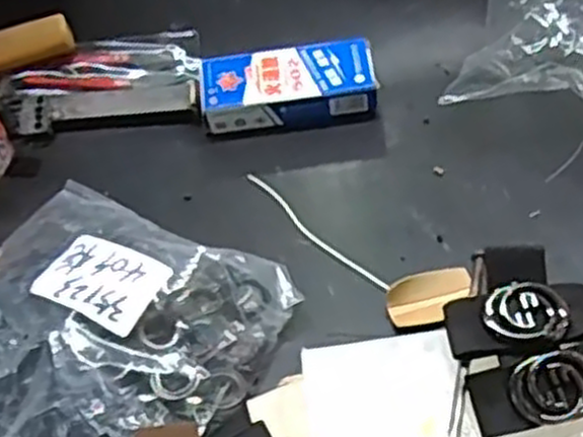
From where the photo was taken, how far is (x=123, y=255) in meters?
0.385

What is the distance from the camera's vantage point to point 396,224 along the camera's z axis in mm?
440

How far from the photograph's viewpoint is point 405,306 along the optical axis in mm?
397

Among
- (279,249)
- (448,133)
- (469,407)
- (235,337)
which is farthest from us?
(448,133)

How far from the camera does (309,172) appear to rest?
47.5 cm

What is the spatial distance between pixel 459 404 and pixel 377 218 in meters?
0.157

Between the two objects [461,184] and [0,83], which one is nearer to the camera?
[461,184]

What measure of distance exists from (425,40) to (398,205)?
0.433 ft

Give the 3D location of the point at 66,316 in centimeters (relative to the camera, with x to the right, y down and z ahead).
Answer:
(-10.1, 4.4, 36.9)

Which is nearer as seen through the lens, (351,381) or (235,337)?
(351,381)

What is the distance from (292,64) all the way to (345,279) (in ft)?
0.493

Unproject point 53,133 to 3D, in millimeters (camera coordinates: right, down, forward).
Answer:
(-148, -53, 516)

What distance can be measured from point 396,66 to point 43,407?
0.301 metres

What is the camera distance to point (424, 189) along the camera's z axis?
455mm

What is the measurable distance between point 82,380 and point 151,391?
0.097 ft

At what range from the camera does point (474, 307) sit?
1.062 feet

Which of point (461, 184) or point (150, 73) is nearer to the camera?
point (461, 184)

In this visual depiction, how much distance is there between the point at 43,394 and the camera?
0.358m

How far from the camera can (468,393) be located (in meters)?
0.307

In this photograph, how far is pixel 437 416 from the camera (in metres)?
0.308

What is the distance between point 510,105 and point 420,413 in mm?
246

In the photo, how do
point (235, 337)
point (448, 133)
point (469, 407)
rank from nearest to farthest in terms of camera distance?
1. point (469, 407)
2. point (235, 337)
3. point (448, 133)

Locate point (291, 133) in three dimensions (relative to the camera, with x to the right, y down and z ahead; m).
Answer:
(0.000, -0.052, 0.498)
